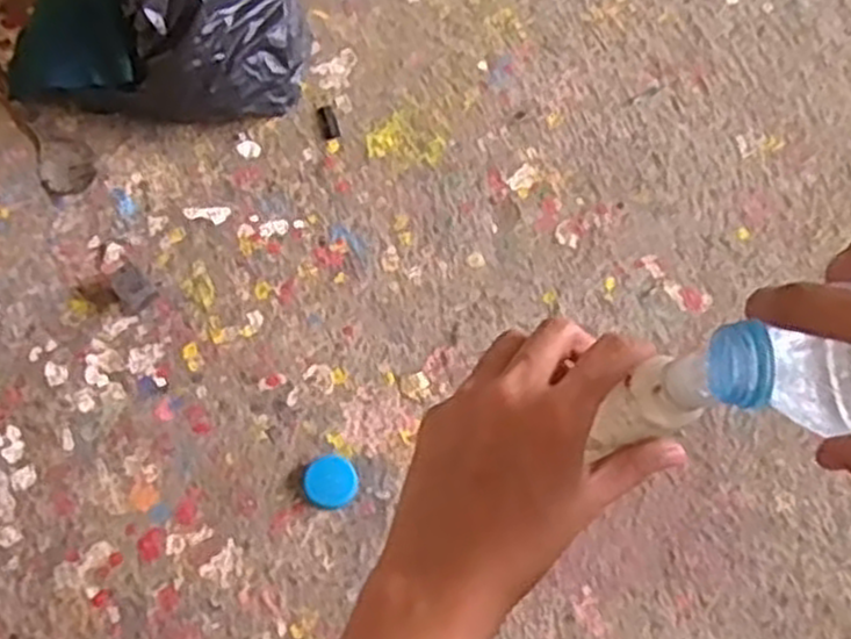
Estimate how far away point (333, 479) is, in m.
0.542
